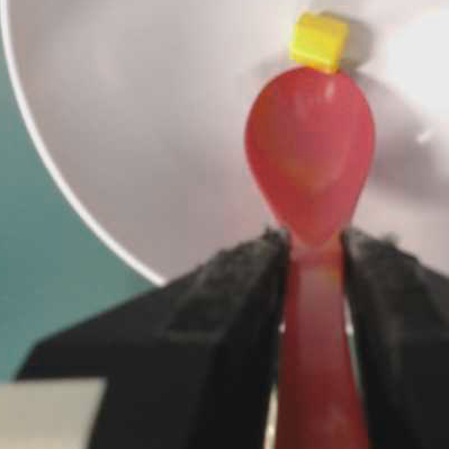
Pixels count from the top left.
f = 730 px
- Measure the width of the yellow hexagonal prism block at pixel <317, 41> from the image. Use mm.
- 16 mm.
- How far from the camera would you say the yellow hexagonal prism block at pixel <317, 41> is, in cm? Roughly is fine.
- 21 cm.
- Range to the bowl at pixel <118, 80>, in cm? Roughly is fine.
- 21 cm.
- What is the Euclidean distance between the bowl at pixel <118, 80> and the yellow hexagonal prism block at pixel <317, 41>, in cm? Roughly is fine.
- 6 cm.
